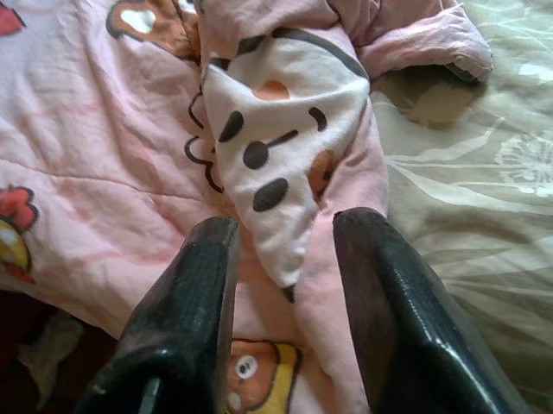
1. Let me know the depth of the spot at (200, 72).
Approx. 30.6 centimeters
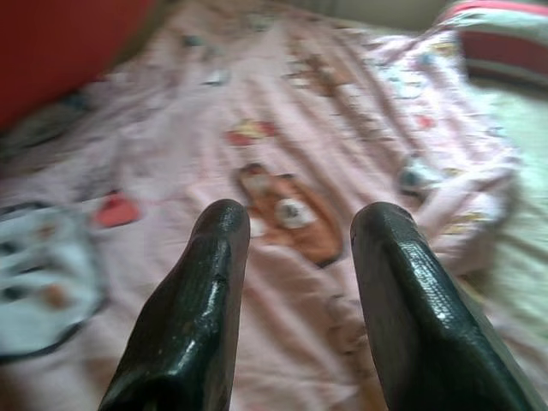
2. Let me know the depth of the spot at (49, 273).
Approx. 38.4 centimeters
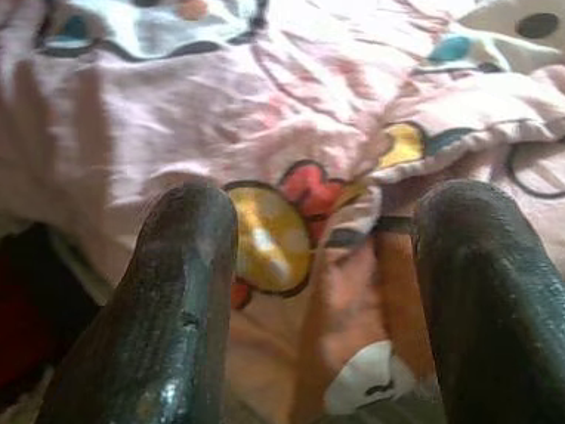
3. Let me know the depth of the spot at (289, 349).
Approx. 32.9 centimeters
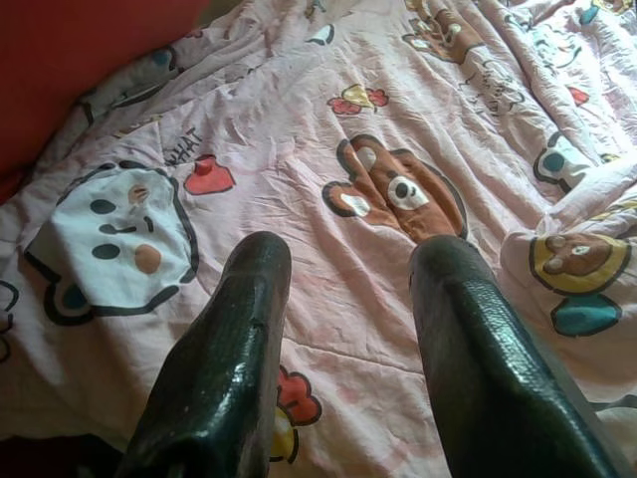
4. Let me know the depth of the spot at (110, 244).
Approx. 40.3 centimeters
